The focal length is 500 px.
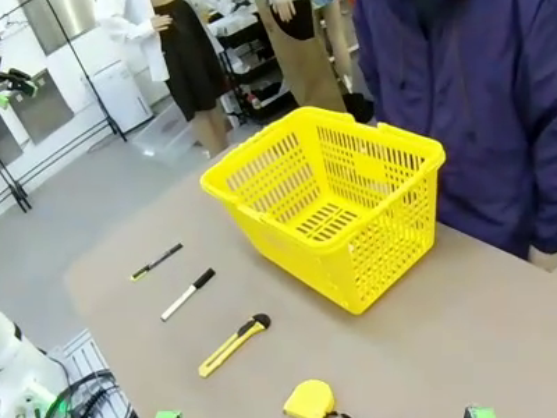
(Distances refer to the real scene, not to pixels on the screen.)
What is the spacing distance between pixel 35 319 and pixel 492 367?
9.001 ft

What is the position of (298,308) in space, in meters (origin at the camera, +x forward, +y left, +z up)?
(0.815, -0.032, -0.162)

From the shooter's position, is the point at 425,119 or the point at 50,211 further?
the point at 50,211

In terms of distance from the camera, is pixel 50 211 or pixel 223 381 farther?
pixel 50 211

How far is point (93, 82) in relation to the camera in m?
4.113

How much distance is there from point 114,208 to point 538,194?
300.6cm

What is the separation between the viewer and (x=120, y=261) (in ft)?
3.672

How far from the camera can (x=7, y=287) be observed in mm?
3112

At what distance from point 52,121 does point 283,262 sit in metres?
4.015

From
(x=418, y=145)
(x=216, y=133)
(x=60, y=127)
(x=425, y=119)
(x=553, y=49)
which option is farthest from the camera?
(x=60, y=127)

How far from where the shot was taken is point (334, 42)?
3.109 m

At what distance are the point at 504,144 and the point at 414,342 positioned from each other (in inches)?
13.00

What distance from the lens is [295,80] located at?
2.399 m

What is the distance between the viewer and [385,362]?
2.209 feet

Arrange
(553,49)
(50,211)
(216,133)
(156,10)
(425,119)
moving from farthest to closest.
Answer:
1. (50,211)
2. (216,133)
3. (156,10)
4. (425,119)
5. (553,49)

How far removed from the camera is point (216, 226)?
108.4 cm

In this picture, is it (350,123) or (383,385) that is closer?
(383,385)

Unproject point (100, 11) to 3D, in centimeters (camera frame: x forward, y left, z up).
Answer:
(223.5, 86.4, 96.6)

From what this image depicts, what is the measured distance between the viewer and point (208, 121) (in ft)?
8.675

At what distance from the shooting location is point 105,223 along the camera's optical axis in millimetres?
3231

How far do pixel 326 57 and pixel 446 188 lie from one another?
1.675 metres

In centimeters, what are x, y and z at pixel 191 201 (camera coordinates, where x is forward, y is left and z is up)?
(121.2, 21.0, 2.0)

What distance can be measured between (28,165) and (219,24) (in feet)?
7.431
